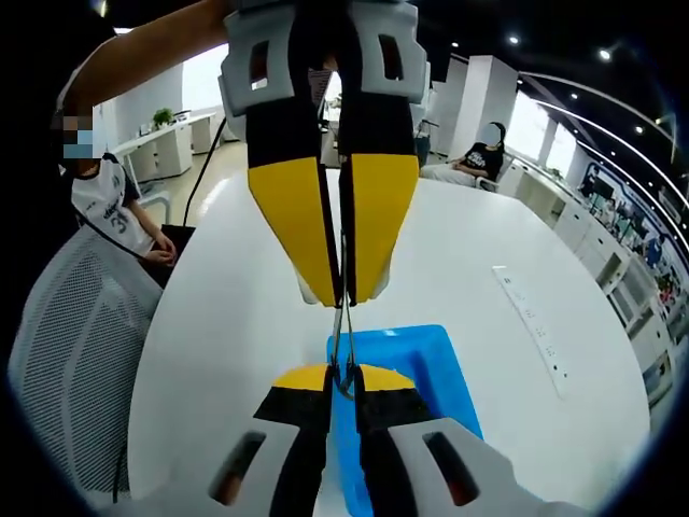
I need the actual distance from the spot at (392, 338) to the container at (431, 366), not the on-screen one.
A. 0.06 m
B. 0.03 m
A
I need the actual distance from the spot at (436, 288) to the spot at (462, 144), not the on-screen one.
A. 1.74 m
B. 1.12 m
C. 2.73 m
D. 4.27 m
D
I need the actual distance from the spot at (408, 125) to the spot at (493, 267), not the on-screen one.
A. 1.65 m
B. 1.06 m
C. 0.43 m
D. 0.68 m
C
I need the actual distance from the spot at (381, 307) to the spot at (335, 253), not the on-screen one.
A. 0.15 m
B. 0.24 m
B
